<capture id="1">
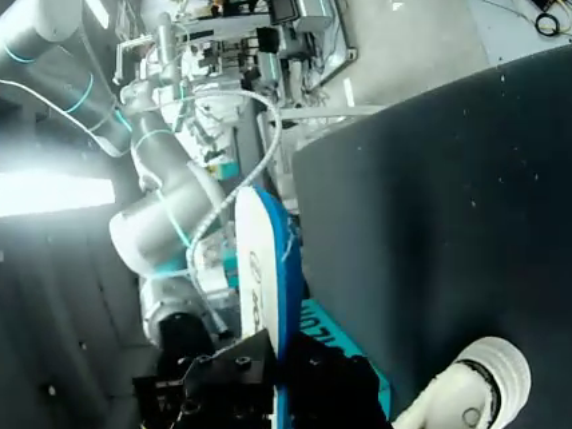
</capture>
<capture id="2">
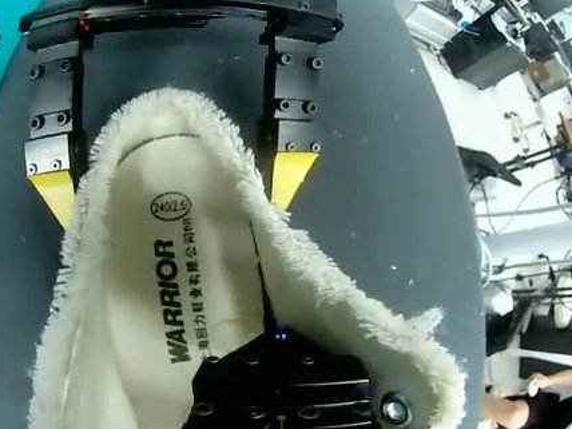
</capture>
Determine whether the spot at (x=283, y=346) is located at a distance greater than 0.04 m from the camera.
Yep

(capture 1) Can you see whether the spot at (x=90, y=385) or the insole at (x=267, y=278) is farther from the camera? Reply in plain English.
Of the two, the spot at (x=90, y=385) and the insole at (x=267, y=278), the farther is the spot at (x=90, y=385).

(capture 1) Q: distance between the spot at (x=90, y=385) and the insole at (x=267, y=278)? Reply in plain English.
The direct distance between the spot at (x=90, y=385) and the insole at (x=267, y=278) works out to 3.86 m.

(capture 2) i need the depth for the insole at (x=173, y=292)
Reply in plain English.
The estimated depth of the insole at (x=173, y=292) from the camera is 0.10 m.

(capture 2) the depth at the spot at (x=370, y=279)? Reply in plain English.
The estimated depth of the spot at (x=370, y=279) from the camera is 0.16 m.

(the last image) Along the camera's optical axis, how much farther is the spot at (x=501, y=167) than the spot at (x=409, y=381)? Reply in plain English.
The spot at (x=501, y=167) is farther from the camera than the spot at (x=409, y=381) by 0.68 m.

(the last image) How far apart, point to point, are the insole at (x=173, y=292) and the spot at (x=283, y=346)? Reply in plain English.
The distance of the insole at (x=173, y=292) from the spot at (x=283, y=346) is about 0.05 m.

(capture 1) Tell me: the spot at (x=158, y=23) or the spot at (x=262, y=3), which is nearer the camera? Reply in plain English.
From the camera's viewpoint, the closer of the spot at (x=158, y=23) and the spot at (x=262, y=3) is the spot at (x=158, y=23).

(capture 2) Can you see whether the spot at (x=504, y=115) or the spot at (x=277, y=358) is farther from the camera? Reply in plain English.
Comparing the spot at (x=277, y=358) and the spot at (x=504, y=115), the more distant object is the spot at (x=504, y=115).

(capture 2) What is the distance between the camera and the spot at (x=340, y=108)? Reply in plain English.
Seen from the camera, the spot at (x=340, y=108) lies at a depth of 0.18 m.

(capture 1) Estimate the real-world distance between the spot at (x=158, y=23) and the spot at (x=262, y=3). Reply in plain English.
The spot at (x=262, y=3) lies at a distance from the spot at (x=158, y=23) of about 1.71 m.

